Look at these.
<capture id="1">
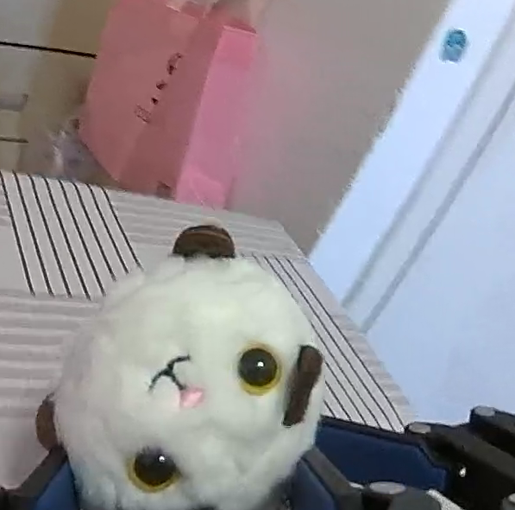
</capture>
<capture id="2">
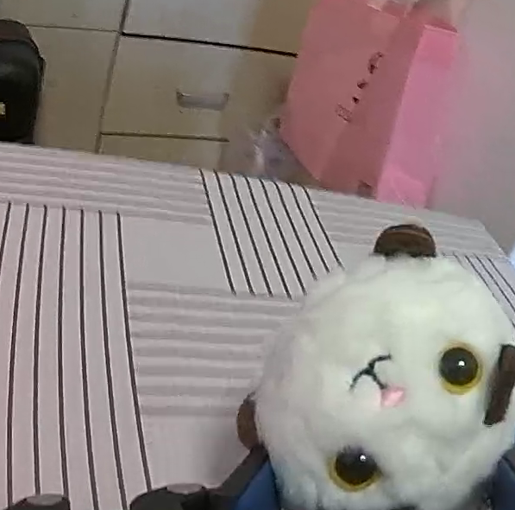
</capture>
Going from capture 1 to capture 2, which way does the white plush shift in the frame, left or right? right
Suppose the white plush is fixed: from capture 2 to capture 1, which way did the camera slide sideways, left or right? right
